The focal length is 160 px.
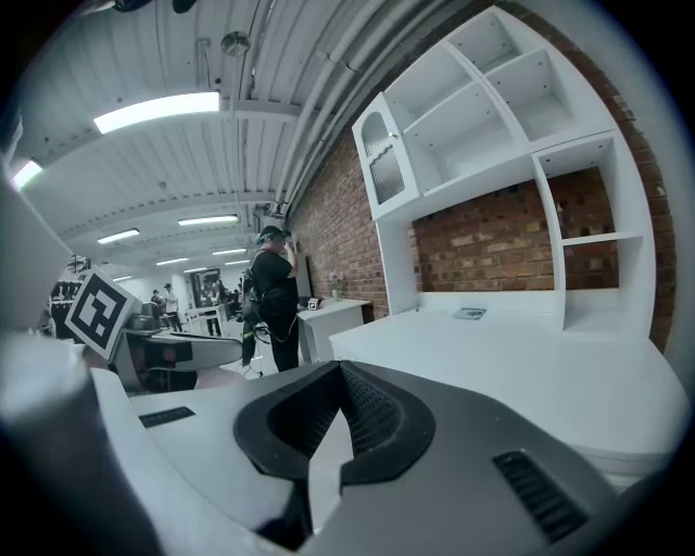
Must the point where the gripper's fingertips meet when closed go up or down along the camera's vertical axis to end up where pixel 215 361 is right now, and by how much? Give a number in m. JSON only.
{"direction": "down", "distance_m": 0.034}

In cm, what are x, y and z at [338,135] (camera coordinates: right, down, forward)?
(-8.8, -155.5, 145.0)

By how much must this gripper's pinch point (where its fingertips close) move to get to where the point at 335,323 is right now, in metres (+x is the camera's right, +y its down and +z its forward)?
(-0.085, 0.311, 1.191)

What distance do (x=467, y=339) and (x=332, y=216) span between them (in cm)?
174.6

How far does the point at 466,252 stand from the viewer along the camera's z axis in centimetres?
72.2

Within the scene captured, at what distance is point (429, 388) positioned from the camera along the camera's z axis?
68mm

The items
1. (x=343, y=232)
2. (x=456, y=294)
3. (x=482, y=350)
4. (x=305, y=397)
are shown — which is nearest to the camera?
(x=305, y=397)

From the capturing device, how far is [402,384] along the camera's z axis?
74 millimetres

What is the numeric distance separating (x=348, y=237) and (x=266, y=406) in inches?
64.62

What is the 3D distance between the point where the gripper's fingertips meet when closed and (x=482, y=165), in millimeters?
640

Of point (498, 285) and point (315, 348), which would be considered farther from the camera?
point (315, 348)

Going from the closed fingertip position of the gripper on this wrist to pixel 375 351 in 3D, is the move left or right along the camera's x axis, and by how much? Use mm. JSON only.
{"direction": "right", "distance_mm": 98}

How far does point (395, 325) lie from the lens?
0.689 m

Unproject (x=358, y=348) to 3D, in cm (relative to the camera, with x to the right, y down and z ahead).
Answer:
(4.3, 23.8, 53.2)

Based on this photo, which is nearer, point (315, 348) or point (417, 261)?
point (417, 261)

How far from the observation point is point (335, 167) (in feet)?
5.296

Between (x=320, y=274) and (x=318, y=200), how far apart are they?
1.033 meters

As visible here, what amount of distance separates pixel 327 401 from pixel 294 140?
209.4 cm

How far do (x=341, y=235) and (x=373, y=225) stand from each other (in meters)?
0.516

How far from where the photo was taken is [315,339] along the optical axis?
47.66 inches

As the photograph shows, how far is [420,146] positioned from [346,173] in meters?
0.990

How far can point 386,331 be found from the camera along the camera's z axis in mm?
635

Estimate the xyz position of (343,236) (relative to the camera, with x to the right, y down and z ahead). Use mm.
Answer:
(-28, -440, 1687)

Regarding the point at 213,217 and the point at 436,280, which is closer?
the point at 436,280

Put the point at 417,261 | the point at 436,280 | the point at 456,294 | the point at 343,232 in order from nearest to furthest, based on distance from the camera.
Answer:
1. the point at 456,294
2. the point at 436,280
3. the point at 417,261
4. the point at 343,232

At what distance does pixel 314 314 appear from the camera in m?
1.267

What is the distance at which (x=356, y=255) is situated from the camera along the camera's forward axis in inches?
61.32
